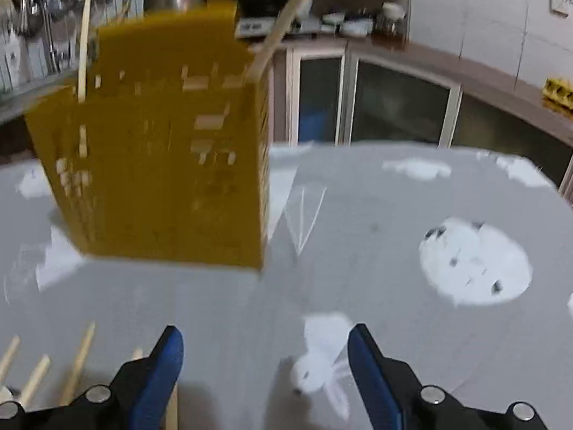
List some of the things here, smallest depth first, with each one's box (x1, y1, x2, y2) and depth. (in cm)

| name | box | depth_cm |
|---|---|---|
| wooden chopstick | [18, 354, 51, 409] | 15.0 |
| yellow basket | [26, 3, 268, 269] | 17.6 |
| gas stove | [235, 17, 336, 39] | 101.5 |

